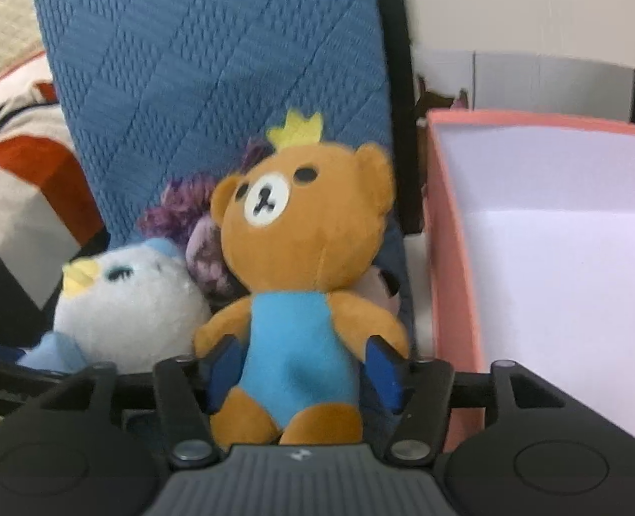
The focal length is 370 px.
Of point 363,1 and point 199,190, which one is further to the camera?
point 199,190

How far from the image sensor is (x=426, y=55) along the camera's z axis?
267mm

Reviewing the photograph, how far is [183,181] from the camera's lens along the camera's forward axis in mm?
370

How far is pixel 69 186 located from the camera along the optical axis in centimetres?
42.4

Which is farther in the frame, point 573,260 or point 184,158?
point 184,158

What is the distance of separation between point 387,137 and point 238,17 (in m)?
0.166

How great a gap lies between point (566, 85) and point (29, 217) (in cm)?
61.2

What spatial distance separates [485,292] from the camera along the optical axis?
28.6cm

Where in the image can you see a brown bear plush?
(296, 255)

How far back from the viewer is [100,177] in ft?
1.238

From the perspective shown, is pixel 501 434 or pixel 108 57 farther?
pixel 108 57

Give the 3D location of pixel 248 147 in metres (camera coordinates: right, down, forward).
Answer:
(-0.064, -0.104, 0.333)

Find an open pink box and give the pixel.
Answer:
(441, 224)

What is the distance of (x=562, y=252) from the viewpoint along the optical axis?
0.980 ft

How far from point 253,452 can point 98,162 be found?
0.420 m

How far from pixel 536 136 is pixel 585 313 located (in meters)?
0.163

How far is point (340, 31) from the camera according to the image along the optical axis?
25.3cm

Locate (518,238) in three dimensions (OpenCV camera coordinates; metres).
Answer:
(0.194, -0.019, 0.320)

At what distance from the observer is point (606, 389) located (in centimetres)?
20.3
